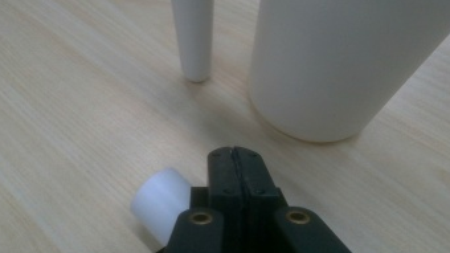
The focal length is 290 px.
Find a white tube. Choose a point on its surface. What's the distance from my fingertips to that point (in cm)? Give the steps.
Where the fingertips would meet: pixel (227, 167), depth ≈ 11.2 cm
White tube: pixel (187, 21), depth ≈ 13.4 cm
Ahead = object depth - fingertip depth = 13.4 - 11.2 = 2.2 cm
Right of the fingertips ≈ -1.7 cm
Down from the fingertips ≈ -6.7 cm
Distance = √(ahead² + right² + down²) = √(2.2² + (-1.7)² + (-6.7)²) = 7.3 cm
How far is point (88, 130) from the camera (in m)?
0.156
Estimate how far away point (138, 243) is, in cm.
12.6
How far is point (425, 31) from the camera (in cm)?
9.0
